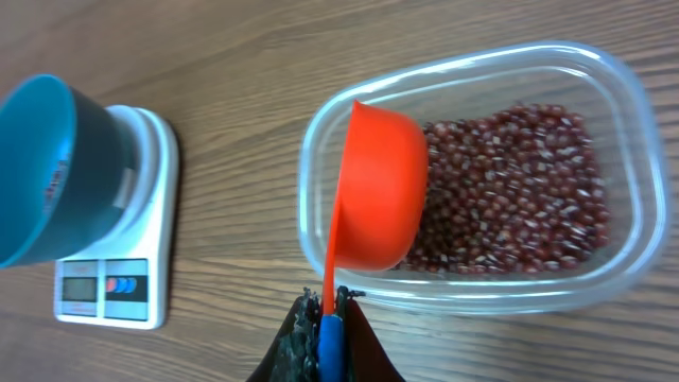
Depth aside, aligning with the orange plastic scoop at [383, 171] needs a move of 1 inch right and 1 inch up.
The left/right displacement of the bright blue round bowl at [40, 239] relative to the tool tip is 9 inches left.
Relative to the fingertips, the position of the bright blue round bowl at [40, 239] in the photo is higher.
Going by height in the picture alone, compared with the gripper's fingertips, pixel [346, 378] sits lower.
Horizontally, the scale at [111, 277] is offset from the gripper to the left.
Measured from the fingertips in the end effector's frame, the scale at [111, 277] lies 9 inches left, 6 inches down and 7 inches forward.
